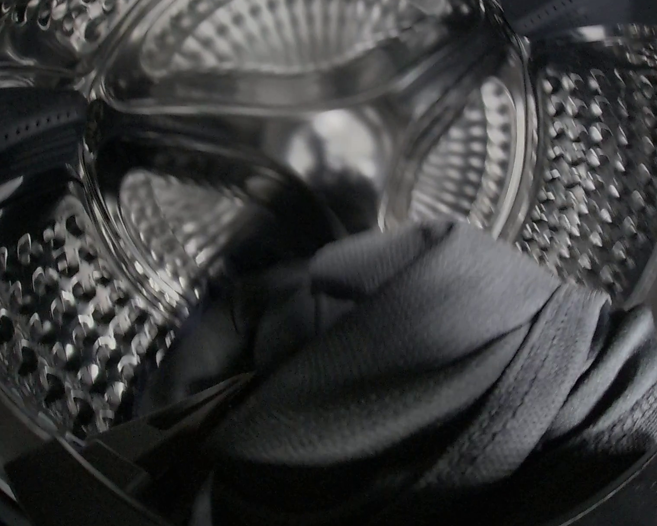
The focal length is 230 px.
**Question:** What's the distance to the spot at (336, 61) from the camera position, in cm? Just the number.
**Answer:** 13.6

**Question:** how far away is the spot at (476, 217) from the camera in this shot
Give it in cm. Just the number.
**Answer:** 25.4

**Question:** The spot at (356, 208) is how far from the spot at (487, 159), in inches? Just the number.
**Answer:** 7.3

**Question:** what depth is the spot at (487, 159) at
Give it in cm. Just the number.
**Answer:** 21.7

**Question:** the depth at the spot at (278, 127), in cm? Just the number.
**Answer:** 16.1

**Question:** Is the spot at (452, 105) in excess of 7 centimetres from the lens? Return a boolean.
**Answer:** true

